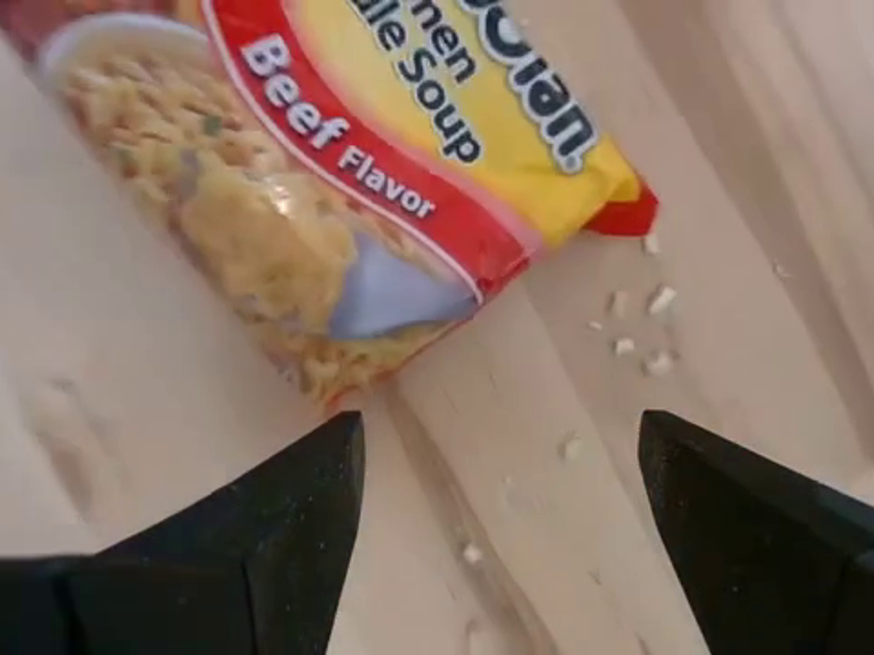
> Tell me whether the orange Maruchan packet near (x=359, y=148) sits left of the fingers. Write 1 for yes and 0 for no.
1
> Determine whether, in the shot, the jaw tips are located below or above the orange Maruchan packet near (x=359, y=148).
below
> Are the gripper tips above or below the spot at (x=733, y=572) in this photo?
above
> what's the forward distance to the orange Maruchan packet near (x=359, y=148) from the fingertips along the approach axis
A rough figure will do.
4 centimeters
